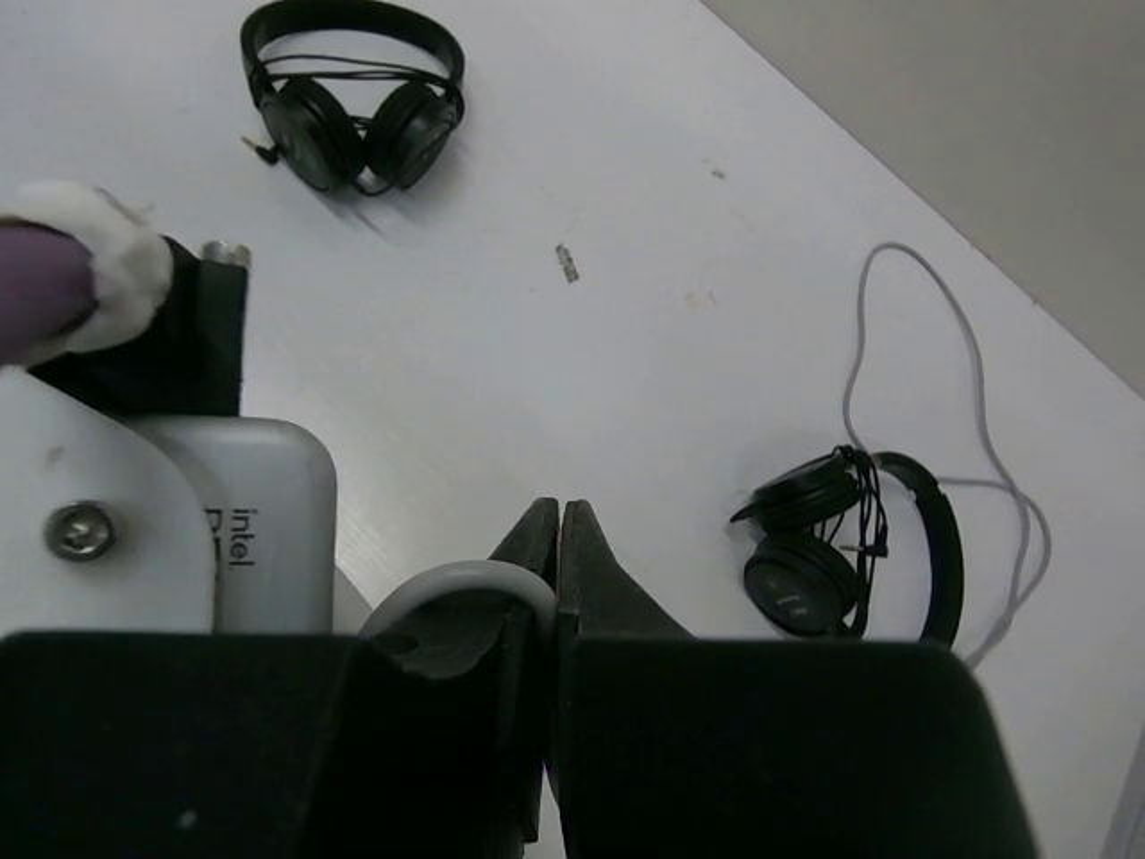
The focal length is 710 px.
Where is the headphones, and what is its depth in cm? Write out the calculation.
Location: (328, 144)
Opposite edges: (253, 97), (462, 97)
Apparent size = 462 - 253 = 209 px
Real size ≈ 13.3 cm
Distance = focal length * real size / apparent size = 710 * 13.3 / 209 = 45.2 cm
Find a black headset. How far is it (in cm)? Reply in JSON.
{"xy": [800, 580], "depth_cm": 42.3}
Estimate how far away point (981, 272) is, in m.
0.629
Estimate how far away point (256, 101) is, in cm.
44.5
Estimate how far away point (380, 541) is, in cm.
41.5
